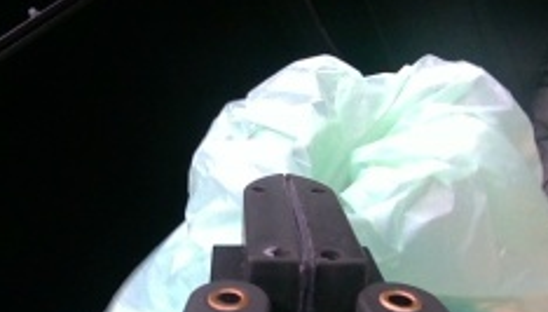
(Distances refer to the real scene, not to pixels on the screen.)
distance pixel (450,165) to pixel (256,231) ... 6.8 centimeters
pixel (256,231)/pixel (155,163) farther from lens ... pixel (155,163)
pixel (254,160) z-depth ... 16.2 centimeters
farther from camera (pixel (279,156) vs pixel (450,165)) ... pixel (279,156)
